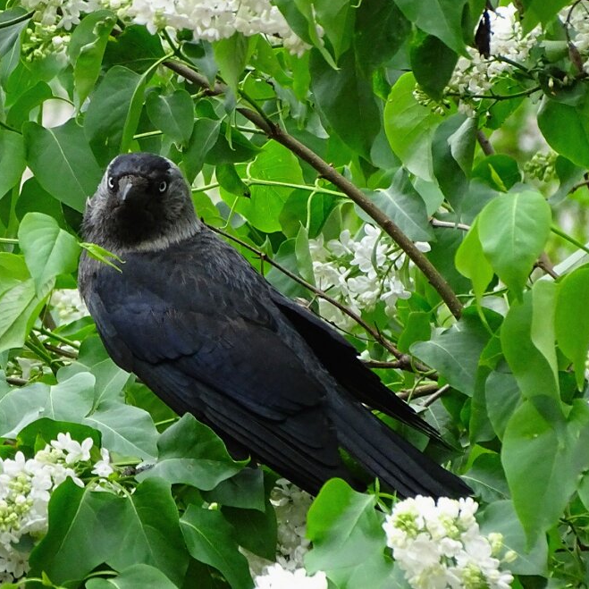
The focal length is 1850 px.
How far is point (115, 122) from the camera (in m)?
1.157
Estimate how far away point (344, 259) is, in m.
1.309
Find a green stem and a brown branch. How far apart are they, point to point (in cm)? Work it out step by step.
Green stem: pixel (278, 184), depth ≈ 126.8 cm
Brown branch: pixel (338, 184), depth ≈ 123.2 cm
Difference across the image ≈ 3.7 cm
Depth difference = 126.8 − 123.2 = 3.6 cm
Straight-line distance = √(difference across the image² + depth difference²) = √(3.7² + 3.6²) = 5.2 cm
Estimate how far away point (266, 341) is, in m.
1.410
